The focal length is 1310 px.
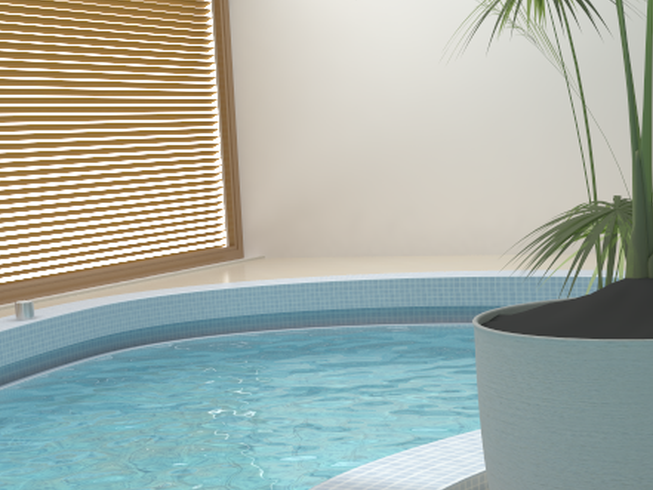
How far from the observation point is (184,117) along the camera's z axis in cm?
1230

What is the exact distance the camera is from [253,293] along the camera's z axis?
9213mm

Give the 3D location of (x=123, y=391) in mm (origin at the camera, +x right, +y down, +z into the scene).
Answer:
(-1118, 807, 7149)

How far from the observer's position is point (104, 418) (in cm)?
642

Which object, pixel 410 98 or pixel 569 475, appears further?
pixel 410 98

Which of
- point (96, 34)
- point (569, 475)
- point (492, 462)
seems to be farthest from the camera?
point (96, 34)

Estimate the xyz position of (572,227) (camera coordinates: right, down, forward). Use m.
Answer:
(0.58, -0.04, 3.18)

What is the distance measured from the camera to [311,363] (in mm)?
7792

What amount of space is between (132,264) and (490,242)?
310 centimetres

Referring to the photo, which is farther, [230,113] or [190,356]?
[230,113]

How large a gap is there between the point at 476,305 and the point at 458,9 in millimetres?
3429

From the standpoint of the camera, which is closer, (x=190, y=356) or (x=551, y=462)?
(x=551, y=462)

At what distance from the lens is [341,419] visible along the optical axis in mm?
6121

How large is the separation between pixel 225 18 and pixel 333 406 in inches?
266

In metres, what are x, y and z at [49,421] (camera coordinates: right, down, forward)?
(-1.38, 0.87, 6.41)

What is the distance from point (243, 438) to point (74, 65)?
19.0 ft

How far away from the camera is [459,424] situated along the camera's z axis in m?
5.90

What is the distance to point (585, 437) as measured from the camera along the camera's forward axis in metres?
2.34

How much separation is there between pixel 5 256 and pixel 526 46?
4.65 meters

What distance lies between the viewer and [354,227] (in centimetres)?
1212

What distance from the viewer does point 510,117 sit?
11.4m

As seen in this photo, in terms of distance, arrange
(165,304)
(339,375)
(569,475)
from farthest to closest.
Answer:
1. (165,304)
2. (339,375)
3. (569,475)

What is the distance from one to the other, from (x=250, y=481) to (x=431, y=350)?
10.5 ft
